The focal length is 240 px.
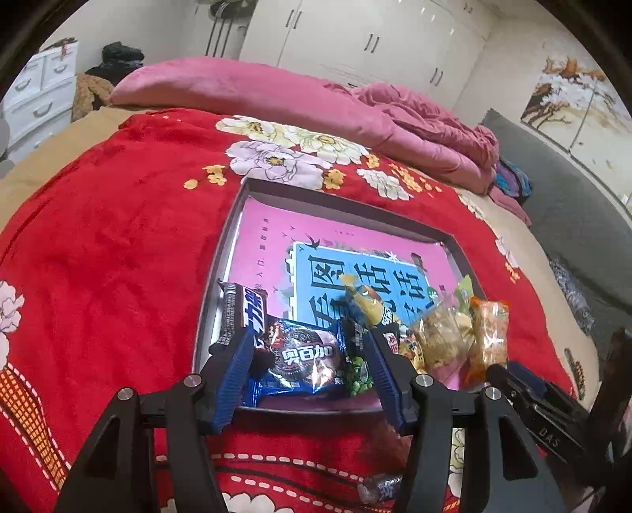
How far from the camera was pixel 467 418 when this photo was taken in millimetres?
60

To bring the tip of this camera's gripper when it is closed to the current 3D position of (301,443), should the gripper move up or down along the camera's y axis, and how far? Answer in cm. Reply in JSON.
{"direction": "down", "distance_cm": 7.7}

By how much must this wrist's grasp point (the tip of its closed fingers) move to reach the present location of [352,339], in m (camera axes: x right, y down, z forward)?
(0.025, 0.008, 0.013)

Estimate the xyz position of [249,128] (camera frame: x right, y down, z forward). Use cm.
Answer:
(-11.7, -27.2, 39.8)

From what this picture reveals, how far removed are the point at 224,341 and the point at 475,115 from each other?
2.946 meters

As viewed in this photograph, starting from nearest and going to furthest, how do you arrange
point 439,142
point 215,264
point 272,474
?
point 272,474 → point 215,264 → point 439,142

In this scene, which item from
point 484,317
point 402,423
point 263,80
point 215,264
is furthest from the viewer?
point 263,80

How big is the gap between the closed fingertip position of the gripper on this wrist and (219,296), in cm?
8.7

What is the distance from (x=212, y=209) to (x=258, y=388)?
0.189 metres

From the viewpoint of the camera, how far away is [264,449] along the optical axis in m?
0.119

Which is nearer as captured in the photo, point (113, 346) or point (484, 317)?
point (113, 346)

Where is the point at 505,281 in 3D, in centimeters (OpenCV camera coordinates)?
(36.2, 2.1, 34.8)

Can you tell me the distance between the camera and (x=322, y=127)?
49.7cm

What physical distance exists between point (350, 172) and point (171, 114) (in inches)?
15.37

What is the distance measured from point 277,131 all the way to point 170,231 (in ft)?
1.053

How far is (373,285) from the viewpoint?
0.240 m

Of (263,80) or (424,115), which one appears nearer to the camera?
(263,80)

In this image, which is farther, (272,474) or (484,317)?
(484,317)

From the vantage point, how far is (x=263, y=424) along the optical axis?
0.130 m

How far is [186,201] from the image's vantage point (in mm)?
235

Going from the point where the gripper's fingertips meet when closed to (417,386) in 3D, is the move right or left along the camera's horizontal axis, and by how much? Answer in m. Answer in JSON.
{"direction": "right", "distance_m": 0.036}

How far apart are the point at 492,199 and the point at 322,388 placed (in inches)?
53.22

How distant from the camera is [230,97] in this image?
421 millimetres

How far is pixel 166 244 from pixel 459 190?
0.902 meters

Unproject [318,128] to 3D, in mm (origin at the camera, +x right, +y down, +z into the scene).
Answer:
(17, -329, 494)

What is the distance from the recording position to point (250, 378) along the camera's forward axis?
13.1 centimetres

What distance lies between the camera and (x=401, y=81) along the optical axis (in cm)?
185.9
